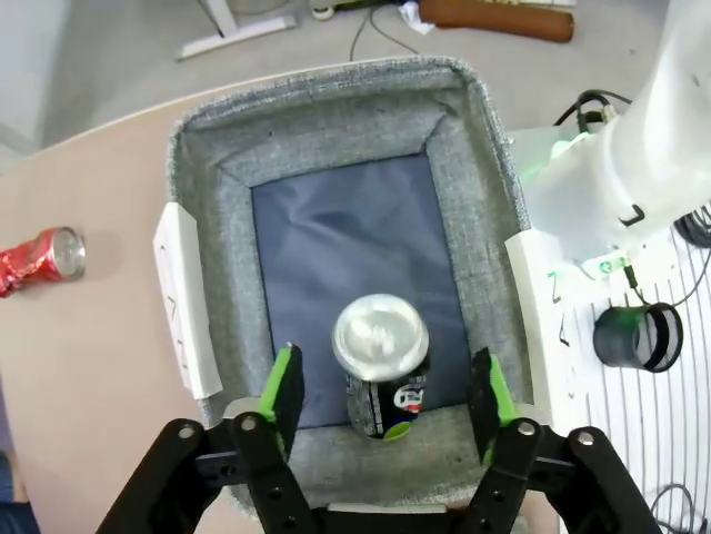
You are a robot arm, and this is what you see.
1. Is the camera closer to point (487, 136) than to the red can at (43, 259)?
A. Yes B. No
A. Yes
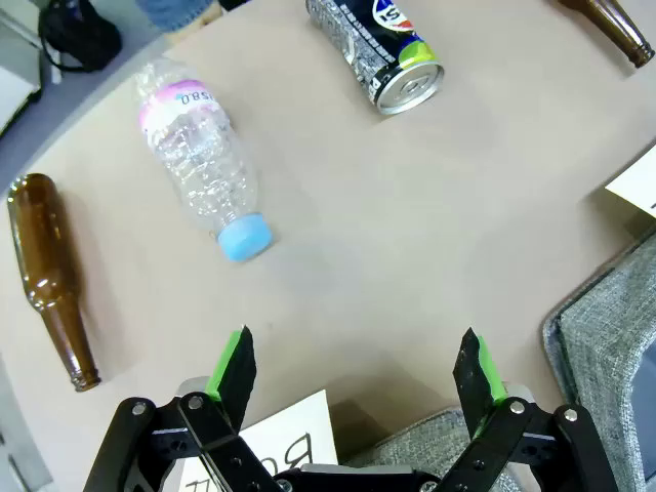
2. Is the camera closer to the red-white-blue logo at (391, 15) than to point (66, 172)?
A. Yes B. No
A. Yes
